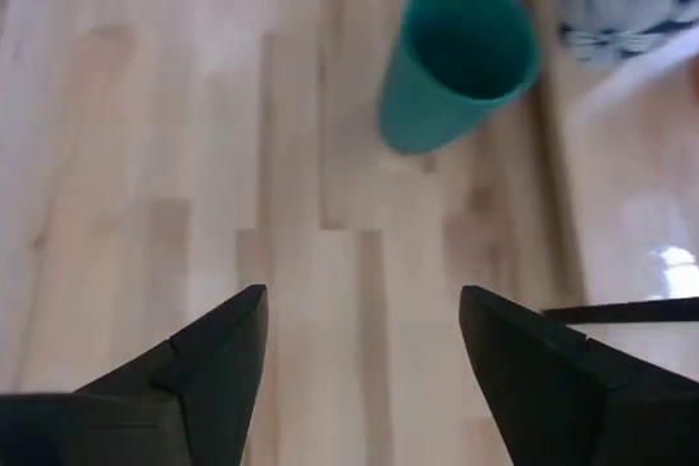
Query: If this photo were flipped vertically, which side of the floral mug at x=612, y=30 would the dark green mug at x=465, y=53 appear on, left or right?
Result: left
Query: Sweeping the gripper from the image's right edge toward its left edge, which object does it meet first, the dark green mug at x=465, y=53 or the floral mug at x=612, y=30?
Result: the floral mug
